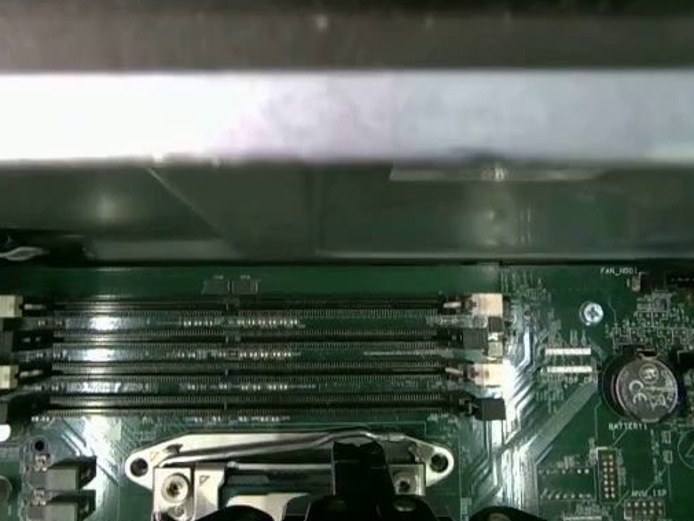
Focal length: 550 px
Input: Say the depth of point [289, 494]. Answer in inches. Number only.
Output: 6.4
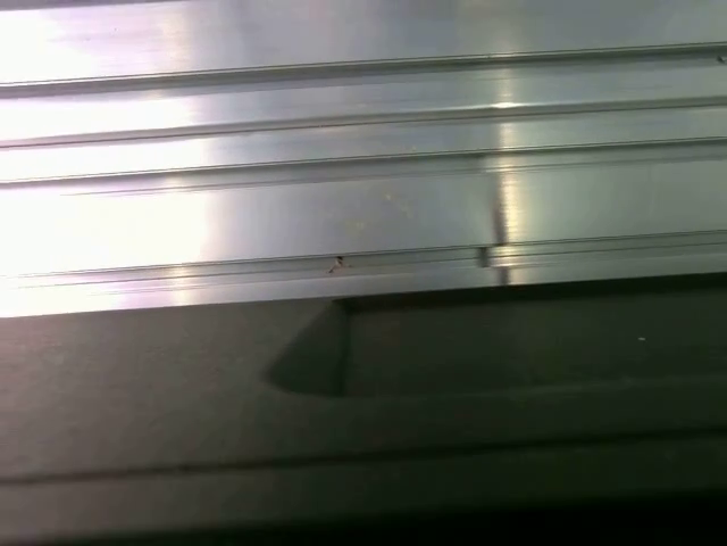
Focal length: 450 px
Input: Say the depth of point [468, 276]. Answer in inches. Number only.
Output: 7.6
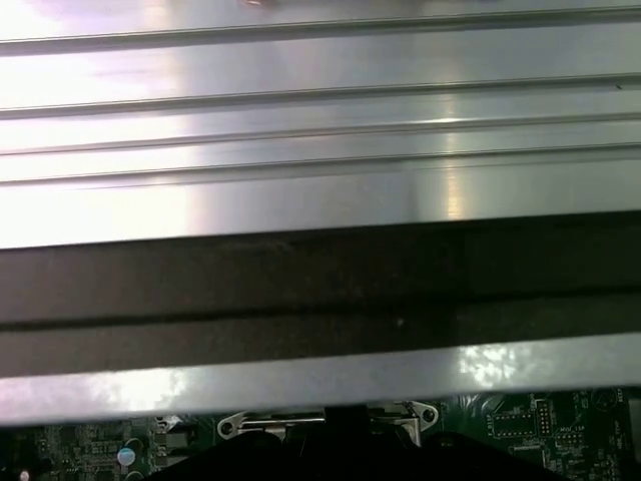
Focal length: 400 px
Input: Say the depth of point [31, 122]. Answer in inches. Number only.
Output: 8.7
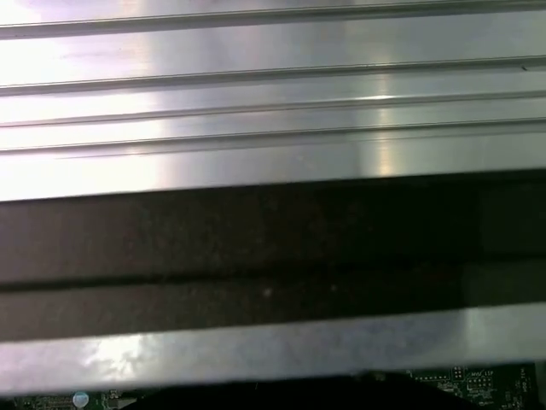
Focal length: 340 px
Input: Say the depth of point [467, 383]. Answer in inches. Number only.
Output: 6.9
